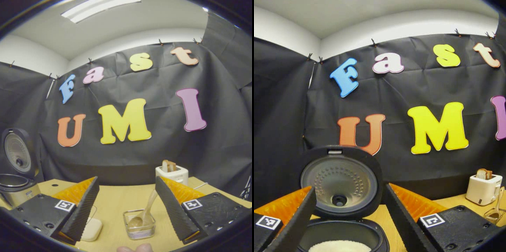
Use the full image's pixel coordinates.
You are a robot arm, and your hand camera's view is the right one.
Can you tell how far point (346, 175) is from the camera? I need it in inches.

12.0 in, roughly.

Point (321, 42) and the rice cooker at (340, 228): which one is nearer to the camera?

The rice cooker at (340, 228) is in front.

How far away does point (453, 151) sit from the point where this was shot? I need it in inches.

Approximately 27.0 in.

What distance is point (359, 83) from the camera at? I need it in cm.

It's about 95.8 cm away.

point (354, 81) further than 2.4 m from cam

No

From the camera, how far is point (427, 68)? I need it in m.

Depth: 0.805 m.

